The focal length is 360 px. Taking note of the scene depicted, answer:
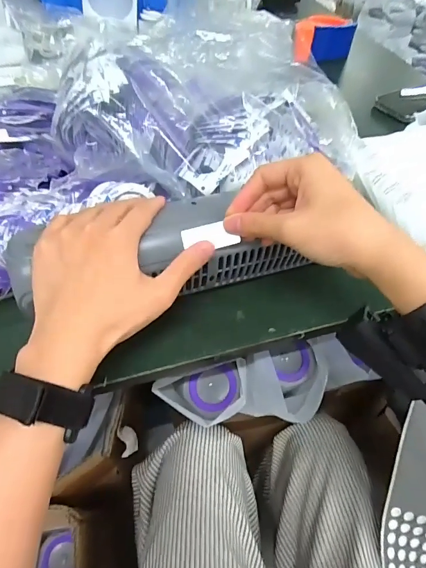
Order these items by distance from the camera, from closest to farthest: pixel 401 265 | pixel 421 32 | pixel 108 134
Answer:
pixel 401 265, pixel 108 134, pixel 421 32

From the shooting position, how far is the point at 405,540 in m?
0.392

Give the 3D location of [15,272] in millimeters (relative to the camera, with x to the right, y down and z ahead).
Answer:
(-150, -8, 275)

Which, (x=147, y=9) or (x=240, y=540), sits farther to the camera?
(x=147, y=9)

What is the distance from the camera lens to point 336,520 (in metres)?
0.420

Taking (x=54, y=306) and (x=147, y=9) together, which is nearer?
(x=54, y=306)

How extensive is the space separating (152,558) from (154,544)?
0.040 ft

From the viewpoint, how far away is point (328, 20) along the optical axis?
0.703 metres

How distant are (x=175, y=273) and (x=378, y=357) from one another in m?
0.162

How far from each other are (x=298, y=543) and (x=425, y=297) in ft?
1.262

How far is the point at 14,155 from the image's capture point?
399mm

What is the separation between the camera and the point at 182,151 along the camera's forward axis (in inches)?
14.80

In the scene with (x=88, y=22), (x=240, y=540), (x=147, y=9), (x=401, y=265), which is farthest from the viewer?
(x=147, y=9)

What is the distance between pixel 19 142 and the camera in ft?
1.374

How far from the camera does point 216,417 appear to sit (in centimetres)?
45.4

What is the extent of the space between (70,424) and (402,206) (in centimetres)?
37.2

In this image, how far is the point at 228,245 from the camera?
0.292 meters

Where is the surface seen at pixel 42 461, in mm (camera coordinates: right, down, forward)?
(-97, 101, 207)

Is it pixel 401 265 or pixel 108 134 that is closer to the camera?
pixel 401 265

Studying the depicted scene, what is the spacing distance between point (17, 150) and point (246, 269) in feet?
0.954

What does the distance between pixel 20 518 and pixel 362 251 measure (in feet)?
0.808

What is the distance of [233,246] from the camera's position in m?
0.296

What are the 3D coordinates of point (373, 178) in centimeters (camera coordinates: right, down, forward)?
(18.3, -12.1, 41.6)
